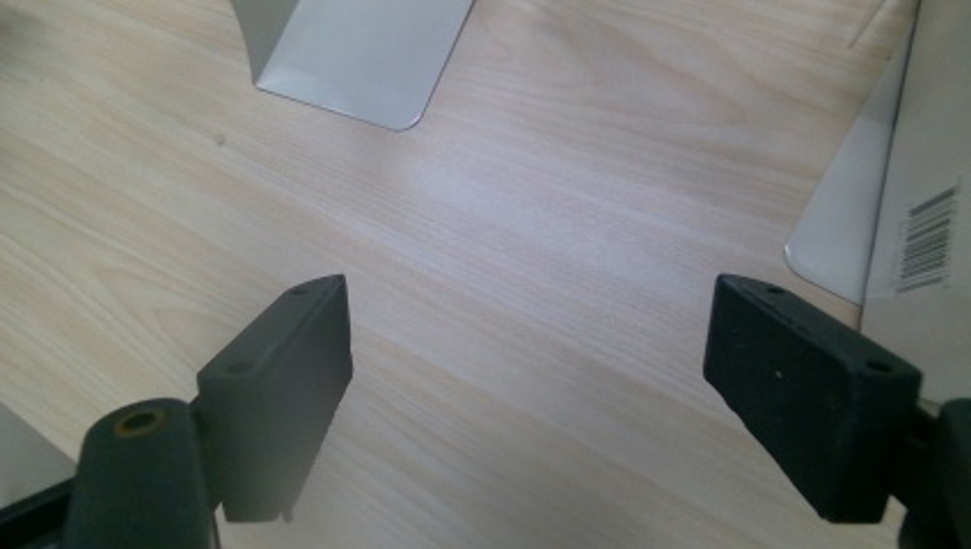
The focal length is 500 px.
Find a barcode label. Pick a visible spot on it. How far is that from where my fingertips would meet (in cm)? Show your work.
Where the fingertips would meet: pixel (524, 302), depth ≈ 11.2 cm
Barcode label: pixel (930, 216), depth ≈ 13.3 cm
Ahead = object depth − fingertip depth = 13.3 − 11.2 = 2.1 cm
Right of the fingertips ≈ 11.2 cm
Down from the fingertips ≈ -2.2 cm
Distance = √(ahead² + right² + down²) = √(2.1² + 11.2² + (-2.2)²) = 11.6 cm
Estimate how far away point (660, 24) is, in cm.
19.5
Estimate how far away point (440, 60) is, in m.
0.211
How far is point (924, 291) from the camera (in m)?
0.128
